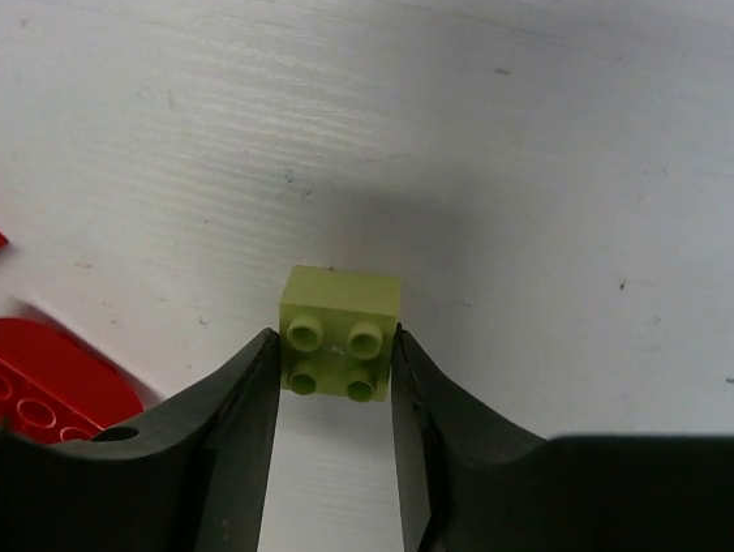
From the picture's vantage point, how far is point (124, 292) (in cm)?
16.1

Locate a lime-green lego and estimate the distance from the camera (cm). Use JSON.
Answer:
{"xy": [338, 333], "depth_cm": 13.5}

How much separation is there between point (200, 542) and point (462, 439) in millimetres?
39

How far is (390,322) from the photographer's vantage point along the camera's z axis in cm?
13.3

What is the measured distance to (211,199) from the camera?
5.58 inches

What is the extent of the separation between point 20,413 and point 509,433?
0.527 feet

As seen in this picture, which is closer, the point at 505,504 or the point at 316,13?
the point at 505,504

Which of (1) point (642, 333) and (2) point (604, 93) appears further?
(1) point (642, 333)

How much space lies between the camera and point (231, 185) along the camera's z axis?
139mm

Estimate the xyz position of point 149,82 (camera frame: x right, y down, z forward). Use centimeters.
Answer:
(-5.5, -4.8, 12.7)

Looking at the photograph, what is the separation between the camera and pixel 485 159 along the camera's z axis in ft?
0.42

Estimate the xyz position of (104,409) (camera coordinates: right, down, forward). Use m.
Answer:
(-0.085, 0.043, 0.162)

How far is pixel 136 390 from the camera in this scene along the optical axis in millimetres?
182

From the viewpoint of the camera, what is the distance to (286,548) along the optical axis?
0.739ft

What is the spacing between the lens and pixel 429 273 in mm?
147

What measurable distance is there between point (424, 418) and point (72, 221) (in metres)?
0.12

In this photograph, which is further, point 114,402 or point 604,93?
point 114,402

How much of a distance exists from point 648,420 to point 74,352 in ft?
0.62
